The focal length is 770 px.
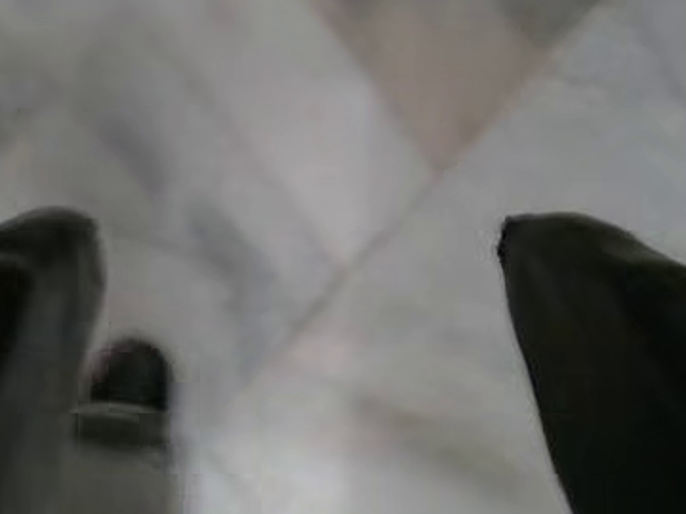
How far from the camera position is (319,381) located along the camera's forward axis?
2.128ft

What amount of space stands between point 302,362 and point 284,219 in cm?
11.9

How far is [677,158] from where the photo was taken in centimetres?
69.7

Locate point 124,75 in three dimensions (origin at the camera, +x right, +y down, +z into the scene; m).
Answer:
(-0.182, -0.152, 0.618)

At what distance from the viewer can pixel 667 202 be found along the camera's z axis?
695 millimetres

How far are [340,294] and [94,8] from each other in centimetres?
31.7

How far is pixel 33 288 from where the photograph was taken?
0.072 meters

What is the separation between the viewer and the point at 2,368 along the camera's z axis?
0.062 metres

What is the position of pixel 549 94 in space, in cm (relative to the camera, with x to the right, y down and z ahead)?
(17.7, -14.1, 67.4)

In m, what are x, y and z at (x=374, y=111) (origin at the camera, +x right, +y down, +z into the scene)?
(0.026, -0.124, 0.652)

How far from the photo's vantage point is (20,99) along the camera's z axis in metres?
0.604

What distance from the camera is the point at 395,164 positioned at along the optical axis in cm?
65.6

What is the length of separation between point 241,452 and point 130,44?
0.350 metres

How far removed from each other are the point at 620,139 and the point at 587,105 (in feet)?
0.135

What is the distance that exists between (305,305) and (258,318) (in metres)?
0.041

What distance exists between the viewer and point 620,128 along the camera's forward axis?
0.686 metres

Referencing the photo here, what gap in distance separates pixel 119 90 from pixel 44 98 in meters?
0.062

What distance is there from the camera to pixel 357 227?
65.2 centimetres
